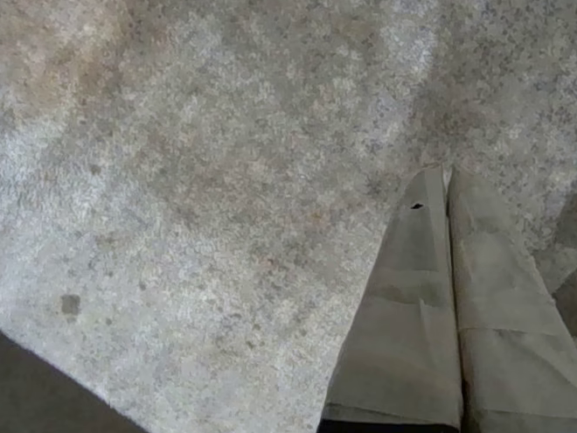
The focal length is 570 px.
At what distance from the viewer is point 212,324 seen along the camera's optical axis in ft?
1.76

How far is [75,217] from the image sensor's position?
52.9 centimetres

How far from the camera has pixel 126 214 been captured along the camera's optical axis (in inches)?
20.36

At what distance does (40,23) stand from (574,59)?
0.41 metres

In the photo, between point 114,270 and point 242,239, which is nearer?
point 242,239

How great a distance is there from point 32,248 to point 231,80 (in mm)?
243

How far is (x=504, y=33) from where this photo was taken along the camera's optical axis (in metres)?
0.40

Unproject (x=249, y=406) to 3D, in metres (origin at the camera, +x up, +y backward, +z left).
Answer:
(-0.182, -0.560, 0.035)

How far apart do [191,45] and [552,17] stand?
0.28 meters

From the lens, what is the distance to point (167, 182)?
49.8cm

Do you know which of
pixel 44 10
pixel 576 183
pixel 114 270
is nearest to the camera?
pixel 576 183

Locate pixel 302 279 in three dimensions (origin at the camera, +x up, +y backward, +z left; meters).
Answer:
(-0.055, -0.503, -0.014)

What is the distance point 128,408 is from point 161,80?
32.3 centimetres

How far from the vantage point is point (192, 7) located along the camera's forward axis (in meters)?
0.45

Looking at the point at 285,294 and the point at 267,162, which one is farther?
the point at 285,294

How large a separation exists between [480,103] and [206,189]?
0.23 meters

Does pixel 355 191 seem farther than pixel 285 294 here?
No

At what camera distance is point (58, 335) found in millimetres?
576

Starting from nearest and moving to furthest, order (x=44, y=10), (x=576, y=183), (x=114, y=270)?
(x=576, y=183) → (x=44, y=10) → (x=114, y=270)

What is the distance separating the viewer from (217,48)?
0.45 metres

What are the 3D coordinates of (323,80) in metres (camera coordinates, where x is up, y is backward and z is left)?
(0.106, -0.442, -0.029)

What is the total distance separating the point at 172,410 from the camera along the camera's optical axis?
1.901 ft

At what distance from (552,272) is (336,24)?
0.889 ft
